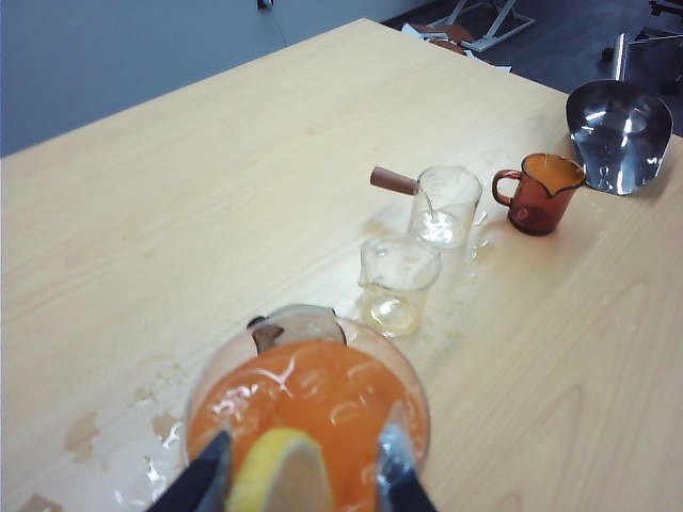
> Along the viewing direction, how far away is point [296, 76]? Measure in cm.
69.6 centimetres
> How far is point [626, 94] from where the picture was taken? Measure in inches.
23.7 inches
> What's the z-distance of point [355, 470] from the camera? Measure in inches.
4.8 inches
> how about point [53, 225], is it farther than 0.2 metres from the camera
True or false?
True
